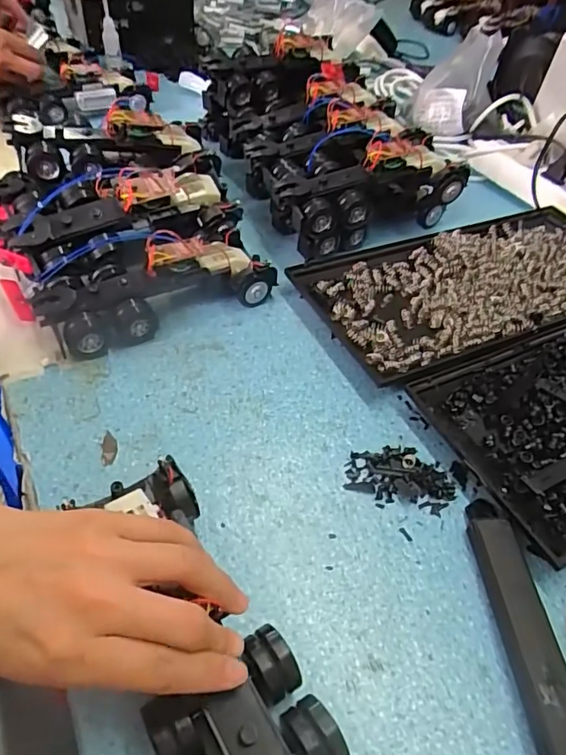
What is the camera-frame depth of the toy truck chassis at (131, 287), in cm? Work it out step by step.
Edges: (41, 323), (256, 255)
True size across the view ~ 18.6 cm
Size in the image = sqrt((256 - 41)**2 + (323 - 255)**2) = 225 px
Focal length ~ 530 px
Depth = focal length * true size / size in the image = 530 * 18.6 / 225 = 43.8 cm
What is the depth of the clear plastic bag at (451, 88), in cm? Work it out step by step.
Edges: (500, 33), (419, 128)
True size across the view ~ 16.7 cm
Size in the image = sqrt((500 - 419)**2 + (128 - 33)**2) = 125 px
Depth = focal length * true size / size in the image = 530 * 16.7 / 125 = 70.8 cm
